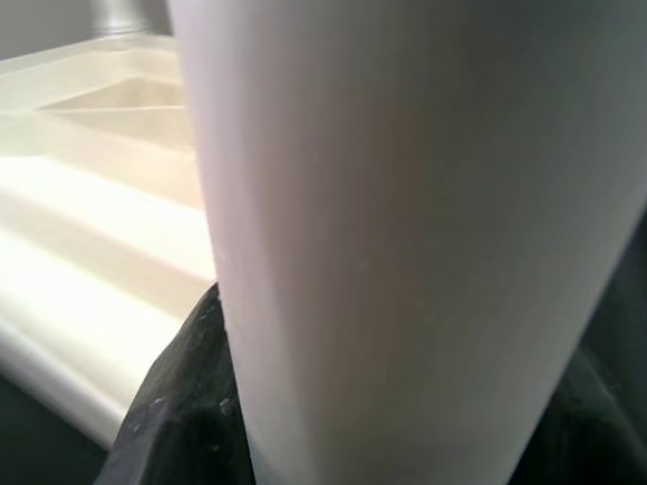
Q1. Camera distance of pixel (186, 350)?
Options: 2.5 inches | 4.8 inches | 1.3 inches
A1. 2.5 inches

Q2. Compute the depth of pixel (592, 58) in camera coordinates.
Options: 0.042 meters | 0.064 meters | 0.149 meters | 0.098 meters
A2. 0.042 meters

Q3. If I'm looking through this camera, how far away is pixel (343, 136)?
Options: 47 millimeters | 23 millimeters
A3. 47 millimeters

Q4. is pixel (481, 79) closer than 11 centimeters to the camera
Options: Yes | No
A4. Yes

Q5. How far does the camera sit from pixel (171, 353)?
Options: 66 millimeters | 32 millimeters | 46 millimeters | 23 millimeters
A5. 66 millimeters

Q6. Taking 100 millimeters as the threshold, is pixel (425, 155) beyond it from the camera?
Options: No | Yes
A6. No

